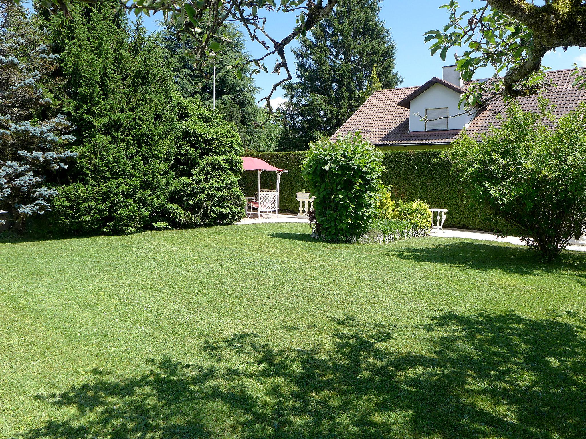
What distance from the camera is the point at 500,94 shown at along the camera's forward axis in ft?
15.0

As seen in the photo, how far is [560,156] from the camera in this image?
313 inches

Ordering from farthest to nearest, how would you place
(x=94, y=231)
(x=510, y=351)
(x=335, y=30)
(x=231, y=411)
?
(x=335, y=30) > (x=94, y=231) > (x=510, y=351) > (x=231, y=411)

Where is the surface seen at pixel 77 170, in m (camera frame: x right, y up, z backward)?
(-5.69, 1.29, -10.98)

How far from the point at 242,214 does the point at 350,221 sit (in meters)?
5.86

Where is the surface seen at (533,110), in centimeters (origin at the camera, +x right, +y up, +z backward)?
(957, 435, -1655)

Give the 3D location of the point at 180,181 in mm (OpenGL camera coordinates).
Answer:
(-3615, 1214, -13398)

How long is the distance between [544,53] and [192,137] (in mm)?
11898

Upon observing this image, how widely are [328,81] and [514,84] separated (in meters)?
32.1

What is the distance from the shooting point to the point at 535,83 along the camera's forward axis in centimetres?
481

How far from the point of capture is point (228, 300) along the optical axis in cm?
584

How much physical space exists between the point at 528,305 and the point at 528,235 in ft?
11.7

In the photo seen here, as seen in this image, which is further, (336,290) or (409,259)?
(409,259)

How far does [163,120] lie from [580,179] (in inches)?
421

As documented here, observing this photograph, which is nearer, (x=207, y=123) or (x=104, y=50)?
(x=104, y=50)

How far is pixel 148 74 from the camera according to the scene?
12.3 m

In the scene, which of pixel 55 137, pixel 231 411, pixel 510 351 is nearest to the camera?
pixel 231 411

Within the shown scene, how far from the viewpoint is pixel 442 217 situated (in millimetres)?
14430

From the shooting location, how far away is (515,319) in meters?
5.30

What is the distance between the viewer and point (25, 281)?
21.6ft

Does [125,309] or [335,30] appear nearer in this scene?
[125,309]

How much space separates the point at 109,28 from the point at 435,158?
443 inches

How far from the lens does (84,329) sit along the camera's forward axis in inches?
187
